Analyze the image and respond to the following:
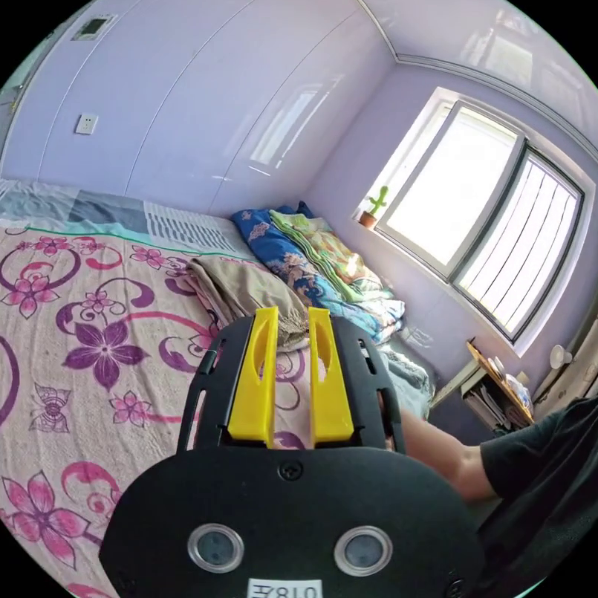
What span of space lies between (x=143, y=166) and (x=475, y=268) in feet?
8.514

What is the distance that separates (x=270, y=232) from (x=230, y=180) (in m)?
0.598

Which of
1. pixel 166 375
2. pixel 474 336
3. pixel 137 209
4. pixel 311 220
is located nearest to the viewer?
pixel 166 375

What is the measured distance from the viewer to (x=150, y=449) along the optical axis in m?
0.236

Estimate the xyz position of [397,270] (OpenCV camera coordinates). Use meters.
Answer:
(0.776, -0.227, 1.530)

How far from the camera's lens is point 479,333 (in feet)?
3.861

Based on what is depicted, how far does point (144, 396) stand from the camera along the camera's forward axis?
30.5 cm

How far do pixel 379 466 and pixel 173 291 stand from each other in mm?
696

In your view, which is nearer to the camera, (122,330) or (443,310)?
(122,330)

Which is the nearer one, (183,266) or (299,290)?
(183,266)

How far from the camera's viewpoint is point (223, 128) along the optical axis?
3.597 feet

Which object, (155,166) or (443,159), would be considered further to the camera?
(443,159)

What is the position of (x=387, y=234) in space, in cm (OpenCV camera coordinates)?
(75.3, -55.6, 164.8)

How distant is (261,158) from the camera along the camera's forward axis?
56.45 inches

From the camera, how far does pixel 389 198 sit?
1.625 metres

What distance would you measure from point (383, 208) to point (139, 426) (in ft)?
6.596

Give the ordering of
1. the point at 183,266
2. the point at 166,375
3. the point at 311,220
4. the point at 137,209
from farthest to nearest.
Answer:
1. the point at 311,220
2. the point at 137,209
3. the point at 183,266
4. the point at 166,375

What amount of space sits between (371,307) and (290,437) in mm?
850

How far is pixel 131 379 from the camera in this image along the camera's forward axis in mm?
309

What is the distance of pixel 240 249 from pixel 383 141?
1635 millimetres

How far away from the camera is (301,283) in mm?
1057

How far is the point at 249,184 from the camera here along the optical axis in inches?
60.53

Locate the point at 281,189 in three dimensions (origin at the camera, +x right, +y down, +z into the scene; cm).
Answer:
(-15.2, -100.1, 175.3)
